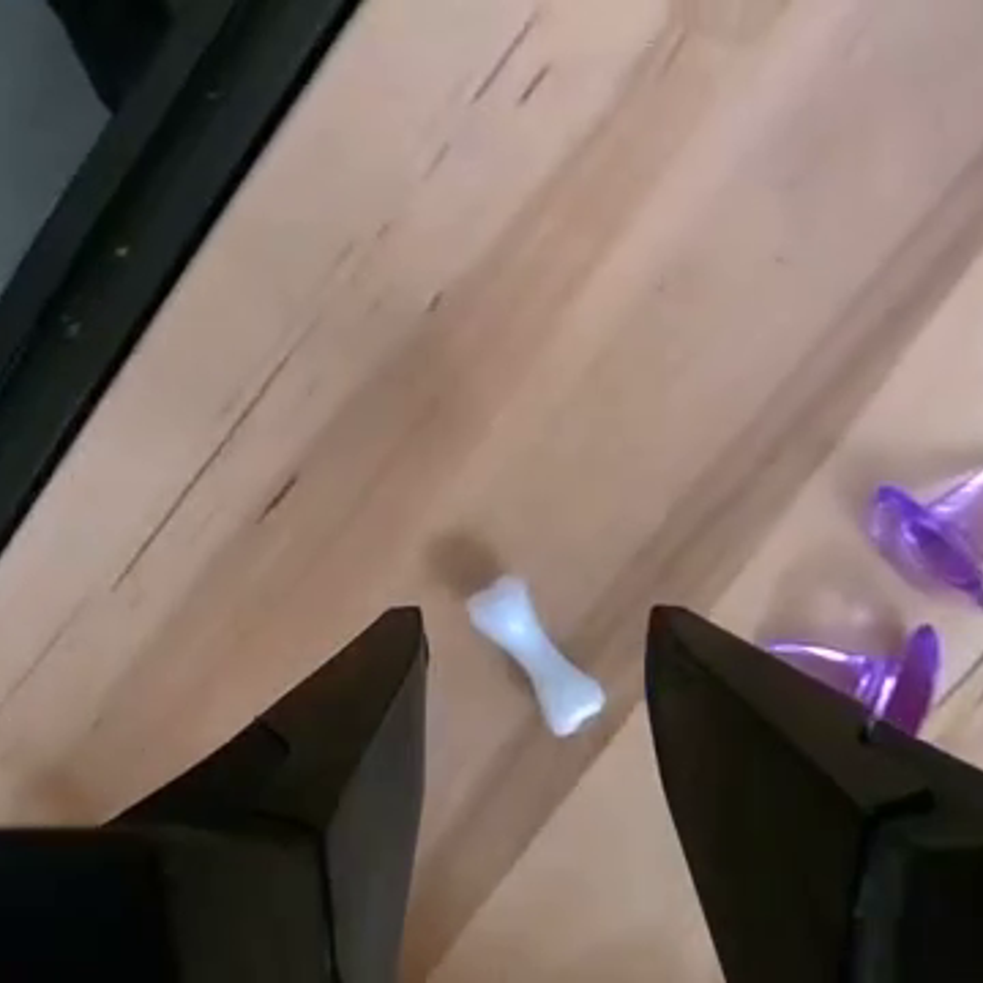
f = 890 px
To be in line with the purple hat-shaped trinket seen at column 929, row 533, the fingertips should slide 5.8 centimeters to the right.
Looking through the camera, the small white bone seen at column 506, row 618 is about 13.4 centimeters away.
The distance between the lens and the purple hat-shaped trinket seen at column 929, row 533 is 12.9 centimeters.
